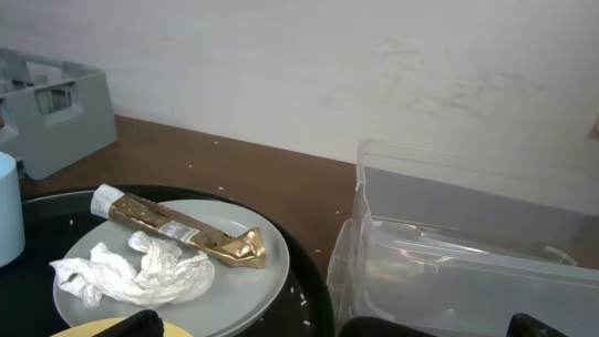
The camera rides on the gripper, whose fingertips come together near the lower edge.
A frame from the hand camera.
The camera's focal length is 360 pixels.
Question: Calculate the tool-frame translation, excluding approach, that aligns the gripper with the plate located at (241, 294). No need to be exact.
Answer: Left by 8 centimetres; down by 14 centimetres.

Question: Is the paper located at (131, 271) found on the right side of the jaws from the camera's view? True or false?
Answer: False.

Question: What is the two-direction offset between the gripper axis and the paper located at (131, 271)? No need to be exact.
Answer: Left by 17 centimetres; down by 11 centimetres.

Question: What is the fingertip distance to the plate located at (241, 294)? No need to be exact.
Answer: About 24 centimetres.

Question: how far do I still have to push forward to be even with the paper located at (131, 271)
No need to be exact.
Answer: About 17 centimetres.

